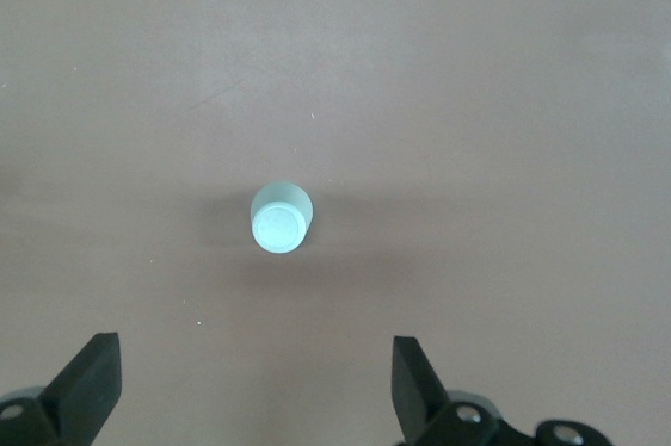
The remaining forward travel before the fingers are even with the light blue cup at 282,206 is 32.0 cm.
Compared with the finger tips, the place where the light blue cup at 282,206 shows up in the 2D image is higher.
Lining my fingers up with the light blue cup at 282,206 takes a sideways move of 0.4 cm to the right.
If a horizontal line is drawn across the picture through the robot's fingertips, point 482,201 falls above it.
